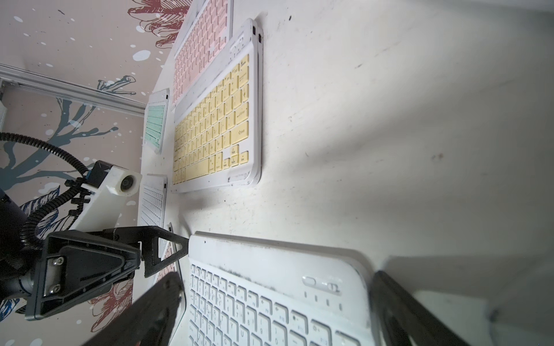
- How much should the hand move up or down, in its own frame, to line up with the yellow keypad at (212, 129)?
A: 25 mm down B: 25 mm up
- B
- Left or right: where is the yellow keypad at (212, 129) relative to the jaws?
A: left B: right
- A
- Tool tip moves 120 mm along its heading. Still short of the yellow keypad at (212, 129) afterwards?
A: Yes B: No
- A
